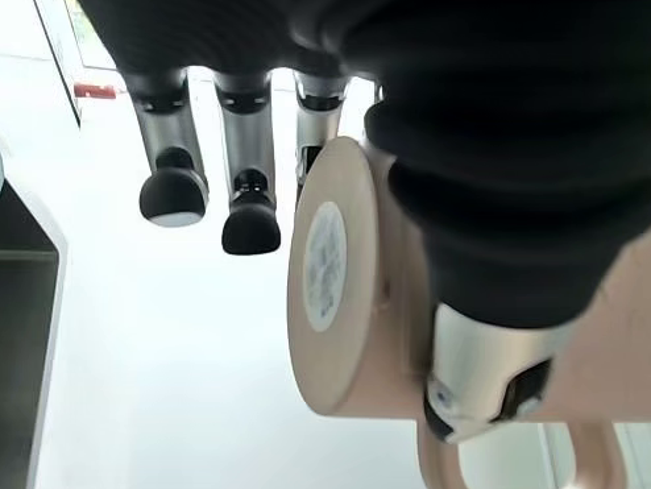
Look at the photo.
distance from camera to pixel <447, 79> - 6 centimetres
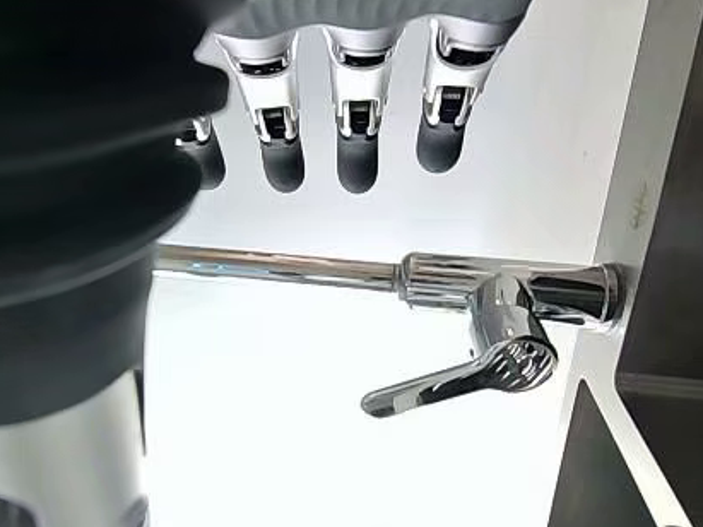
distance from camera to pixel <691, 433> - 33 centimetres
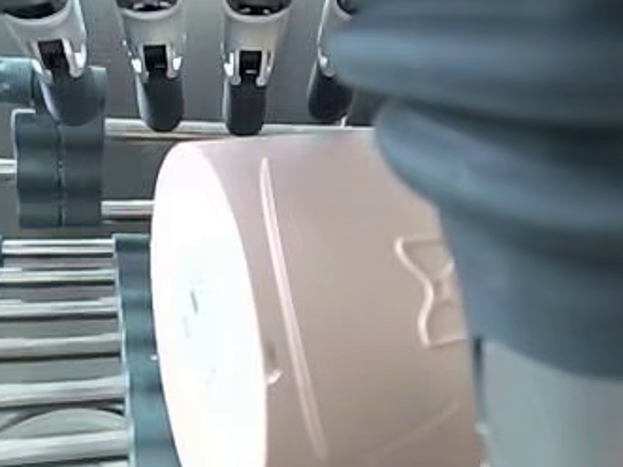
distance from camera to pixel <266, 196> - 9 centimetres
